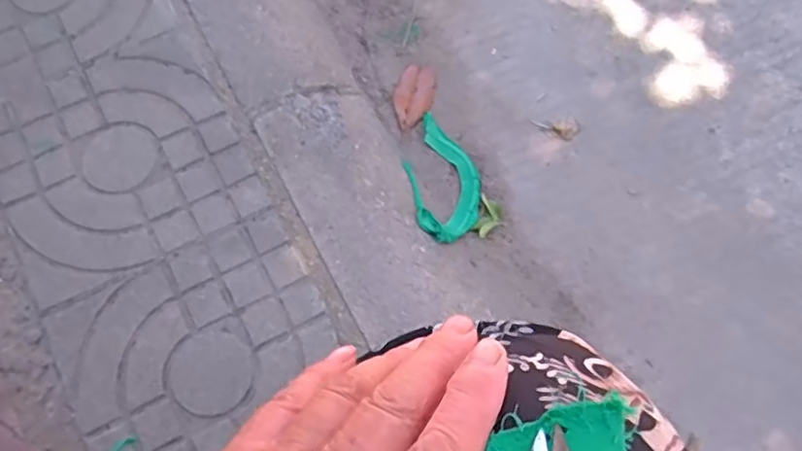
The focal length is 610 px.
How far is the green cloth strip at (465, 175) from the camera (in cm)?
84.8
